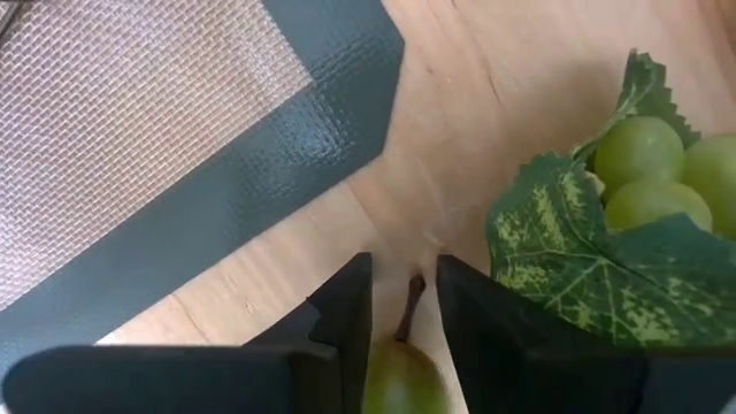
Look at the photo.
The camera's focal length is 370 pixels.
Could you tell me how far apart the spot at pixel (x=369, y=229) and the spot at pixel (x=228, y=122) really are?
About 45 millimeters

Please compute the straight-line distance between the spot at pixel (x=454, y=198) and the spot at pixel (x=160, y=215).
About 80 millimeters

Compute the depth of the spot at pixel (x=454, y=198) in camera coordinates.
About 96 millimeters

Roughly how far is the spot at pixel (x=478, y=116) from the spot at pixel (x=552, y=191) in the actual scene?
About 29 millimeters

